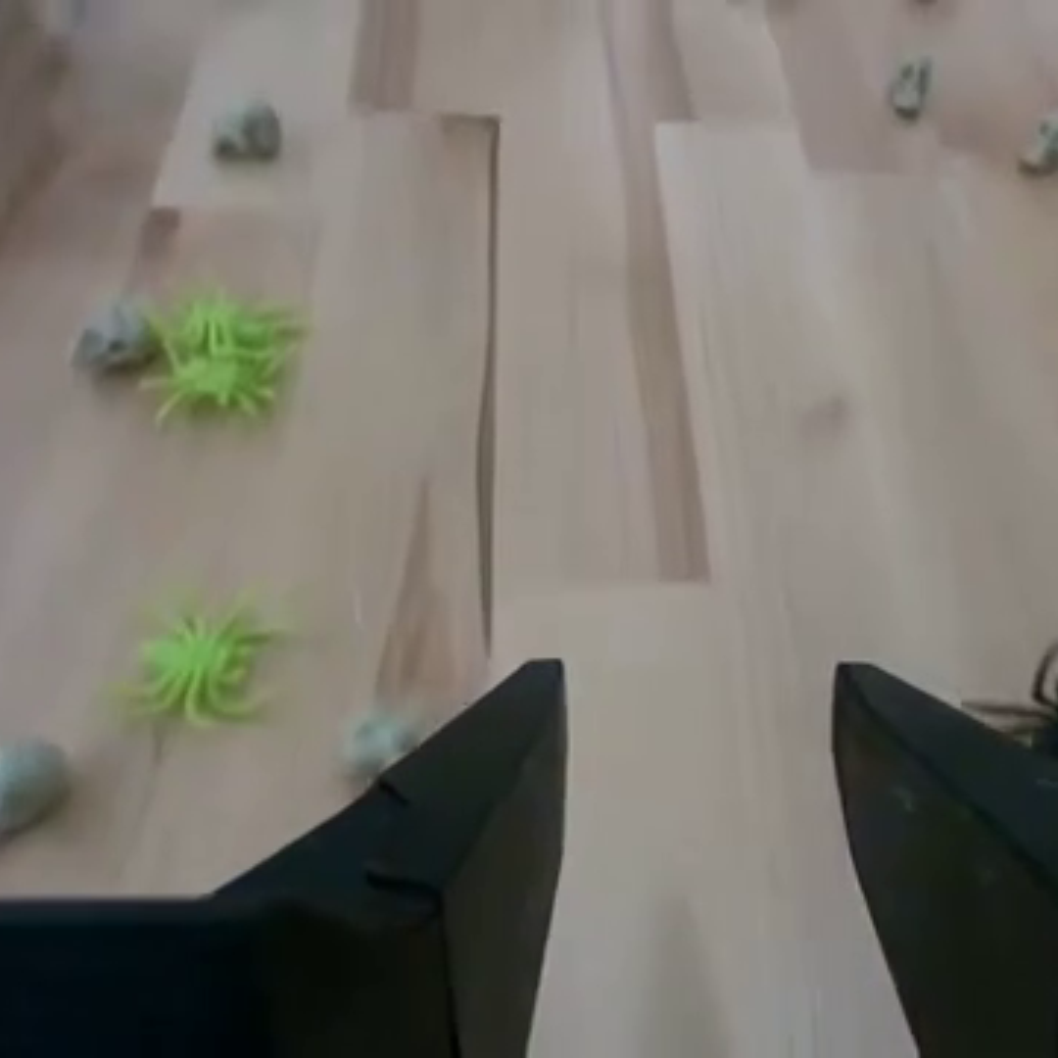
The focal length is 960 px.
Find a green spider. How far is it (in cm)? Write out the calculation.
Pixel: (192, 659)
Opposite edges: (140, 651), (250, 671)
Size in the image = sqrt((250 - 140)**2 + (671 - 651)**2) = 112 px
Physical size ~ 2.1 cm
Depth = focal length * physical size / size in the image = 960 * 2.1 / 112 = 18.0 cm
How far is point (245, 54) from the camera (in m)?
0.28
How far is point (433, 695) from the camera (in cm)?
17.2
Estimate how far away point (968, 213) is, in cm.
26.3
